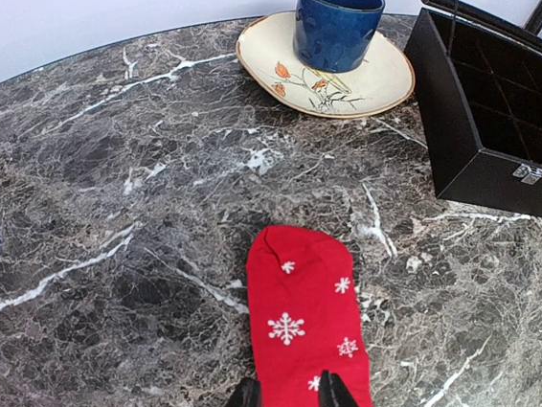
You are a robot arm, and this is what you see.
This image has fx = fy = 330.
Provide the 3D position vector of the red sock in the camera's frame, axes x right, y down, z forward, in mm. Answer: (13, 40, 233)
